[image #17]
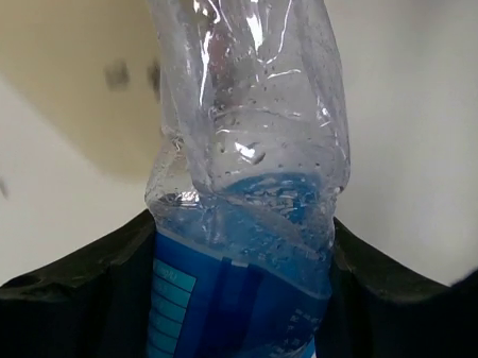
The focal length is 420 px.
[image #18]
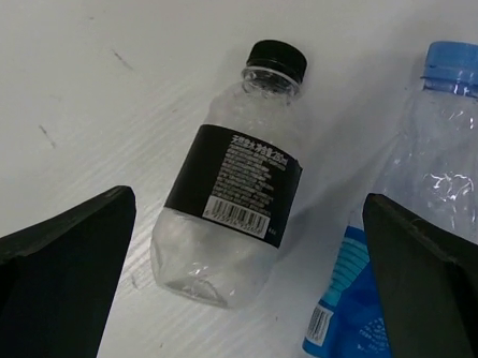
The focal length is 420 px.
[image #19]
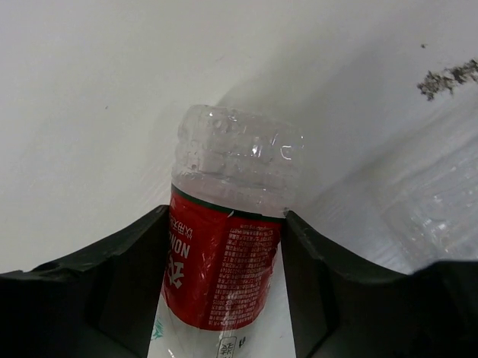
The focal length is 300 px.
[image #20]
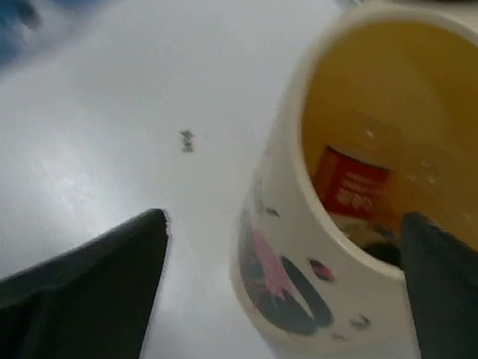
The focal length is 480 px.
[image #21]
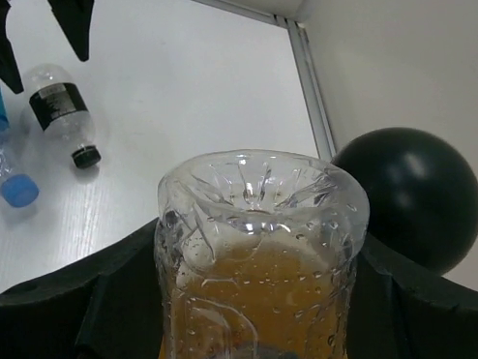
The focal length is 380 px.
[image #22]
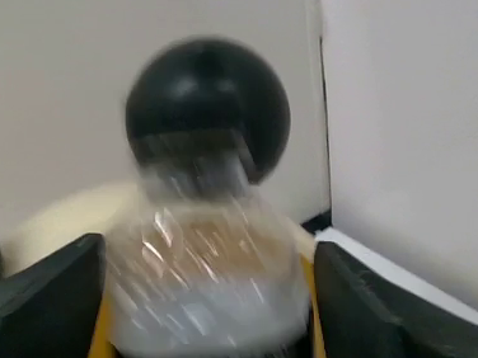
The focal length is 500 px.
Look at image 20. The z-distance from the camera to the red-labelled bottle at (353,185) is 40.4 cm.
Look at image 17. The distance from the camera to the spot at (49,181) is 48.1 cm.
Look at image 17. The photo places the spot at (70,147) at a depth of 49.4 cm.
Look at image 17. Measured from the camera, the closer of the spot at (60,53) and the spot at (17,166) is the spot at (60,53).
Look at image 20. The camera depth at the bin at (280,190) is 30.0 cm.
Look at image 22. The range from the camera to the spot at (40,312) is 10.1 cm.
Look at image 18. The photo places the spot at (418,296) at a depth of 9.7 cm.
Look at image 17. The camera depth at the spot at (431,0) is 52.6 cm.
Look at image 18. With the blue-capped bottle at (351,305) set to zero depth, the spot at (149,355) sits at 6.4 cm.
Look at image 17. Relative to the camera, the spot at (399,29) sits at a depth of 51.5 cm.
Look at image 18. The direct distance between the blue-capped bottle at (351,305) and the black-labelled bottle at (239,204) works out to 7.1 cm.
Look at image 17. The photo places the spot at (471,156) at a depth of 45.2 cm.
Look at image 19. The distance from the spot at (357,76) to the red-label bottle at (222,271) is 12.4 cm.
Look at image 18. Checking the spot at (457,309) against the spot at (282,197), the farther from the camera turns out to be the spot at (282,197).
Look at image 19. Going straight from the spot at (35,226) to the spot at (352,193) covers 22.2 cm.
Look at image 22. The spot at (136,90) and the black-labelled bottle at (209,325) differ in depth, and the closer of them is the black-labelled bottle at (209,325).
